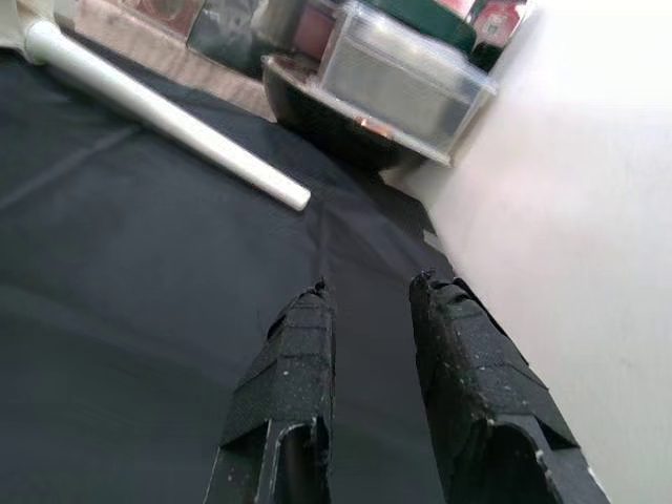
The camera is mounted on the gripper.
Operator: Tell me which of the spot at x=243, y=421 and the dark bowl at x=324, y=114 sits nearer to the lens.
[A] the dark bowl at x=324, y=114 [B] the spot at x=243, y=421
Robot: B
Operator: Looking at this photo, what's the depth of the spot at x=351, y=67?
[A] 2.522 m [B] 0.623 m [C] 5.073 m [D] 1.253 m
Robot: B
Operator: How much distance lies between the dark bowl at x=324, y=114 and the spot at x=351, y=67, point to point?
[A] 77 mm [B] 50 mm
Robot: A
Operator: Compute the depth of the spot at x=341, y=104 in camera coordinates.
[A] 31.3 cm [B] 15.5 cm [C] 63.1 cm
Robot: C
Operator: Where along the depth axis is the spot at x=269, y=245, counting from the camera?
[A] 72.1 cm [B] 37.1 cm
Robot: B
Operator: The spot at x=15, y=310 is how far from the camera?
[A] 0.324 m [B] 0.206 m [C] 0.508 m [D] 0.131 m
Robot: B
